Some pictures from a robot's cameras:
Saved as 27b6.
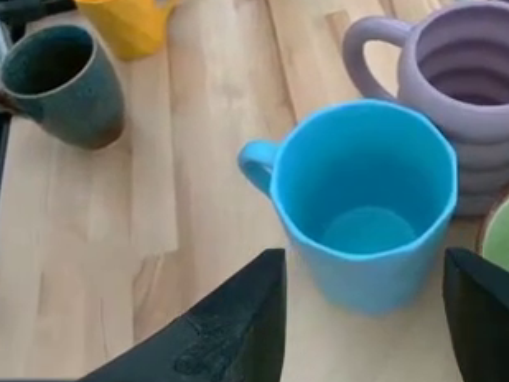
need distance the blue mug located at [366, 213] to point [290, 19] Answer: about 41.6 centimeters
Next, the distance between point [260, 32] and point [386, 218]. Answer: about 41.3 centimeters
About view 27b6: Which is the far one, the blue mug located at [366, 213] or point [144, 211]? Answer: point [144, 211]
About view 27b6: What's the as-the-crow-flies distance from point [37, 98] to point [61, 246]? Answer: about 14.8 centimeters
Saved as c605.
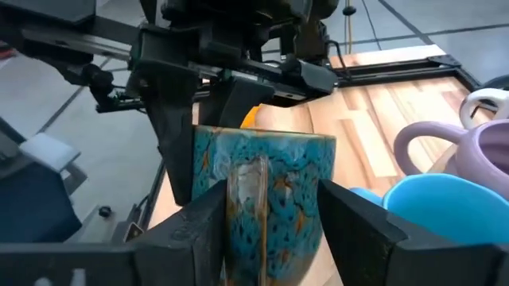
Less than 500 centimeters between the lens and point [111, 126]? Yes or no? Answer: yes
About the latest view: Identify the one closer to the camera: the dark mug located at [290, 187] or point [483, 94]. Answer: the dark mug located at [290, 187]
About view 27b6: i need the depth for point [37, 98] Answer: about 52.5 centimeters
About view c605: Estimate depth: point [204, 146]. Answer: about 12.2 centimeters
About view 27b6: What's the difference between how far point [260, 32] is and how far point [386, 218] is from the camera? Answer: about 34.4 centimeters
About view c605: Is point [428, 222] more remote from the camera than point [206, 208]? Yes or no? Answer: yes
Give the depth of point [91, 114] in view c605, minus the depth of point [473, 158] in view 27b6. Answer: 200.2 centimeters
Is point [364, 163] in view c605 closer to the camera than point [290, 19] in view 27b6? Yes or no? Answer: yes
